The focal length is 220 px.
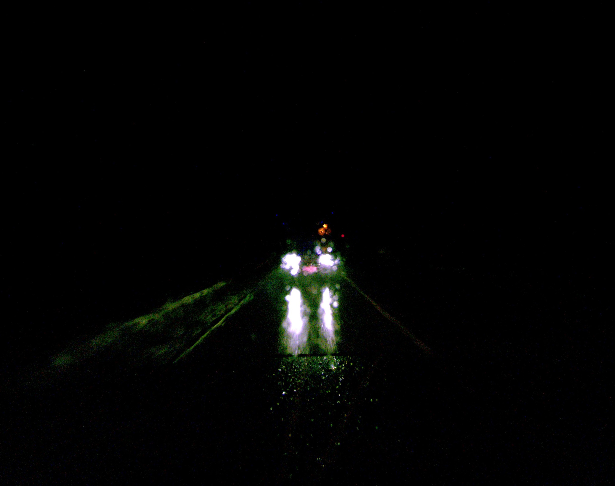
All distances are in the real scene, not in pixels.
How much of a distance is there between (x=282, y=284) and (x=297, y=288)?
3.70 ft

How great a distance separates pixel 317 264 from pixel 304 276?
105 cm

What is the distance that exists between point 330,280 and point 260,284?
3.08 m

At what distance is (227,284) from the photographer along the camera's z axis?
859cm

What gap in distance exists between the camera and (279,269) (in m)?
13.3

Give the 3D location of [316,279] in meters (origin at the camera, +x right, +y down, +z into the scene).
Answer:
(0.33, 1.48, 9.33)

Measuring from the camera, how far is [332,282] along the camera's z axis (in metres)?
8.96

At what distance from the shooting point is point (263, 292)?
7.70m

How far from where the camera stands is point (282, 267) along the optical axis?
1421cm

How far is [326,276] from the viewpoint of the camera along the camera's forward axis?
10.5 metres

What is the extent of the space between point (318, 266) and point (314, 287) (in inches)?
81.2

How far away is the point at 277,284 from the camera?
8998 mm

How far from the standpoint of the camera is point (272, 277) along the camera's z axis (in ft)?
34.5

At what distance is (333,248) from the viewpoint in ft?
168

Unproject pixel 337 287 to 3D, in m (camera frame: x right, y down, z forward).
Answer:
(1.07, 1.58, 8.14)

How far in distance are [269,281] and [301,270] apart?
1.54 m

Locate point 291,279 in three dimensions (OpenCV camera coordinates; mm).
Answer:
(-813, 1593, 10040)

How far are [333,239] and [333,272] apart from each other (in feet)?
185
